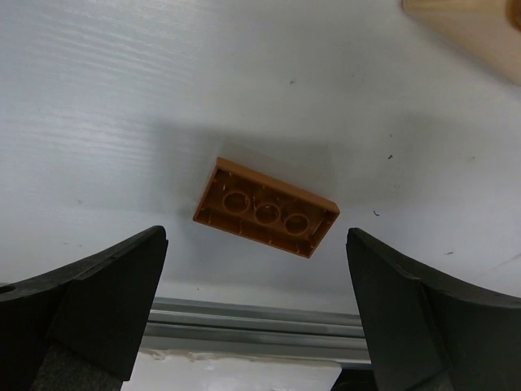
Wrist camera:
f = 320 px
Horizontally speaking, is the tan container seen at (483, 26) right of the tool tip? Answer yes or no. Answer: Yes.
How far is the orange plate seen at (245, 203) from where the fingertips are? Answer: The orange plate is 1.5 cm away.
